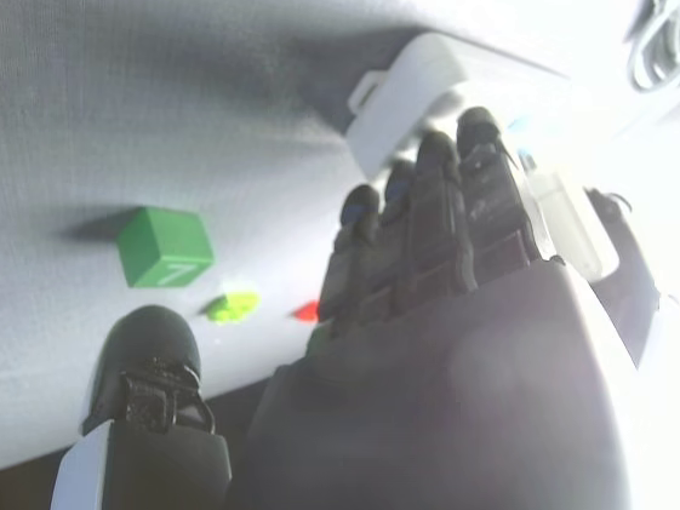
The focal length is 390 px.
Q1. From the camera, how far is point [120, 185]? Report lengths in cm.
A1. 16.2 cm.

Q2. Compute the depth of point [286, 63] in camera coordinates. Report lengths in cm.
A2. 14.2 cm.

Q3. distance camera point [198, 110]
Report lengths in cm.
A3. 14.5 cm.

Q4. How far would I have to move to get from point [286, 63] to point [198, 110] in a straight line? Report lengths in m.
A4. 0.036 m.

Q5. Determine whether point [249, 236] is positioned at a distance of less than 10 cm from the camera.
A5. No.

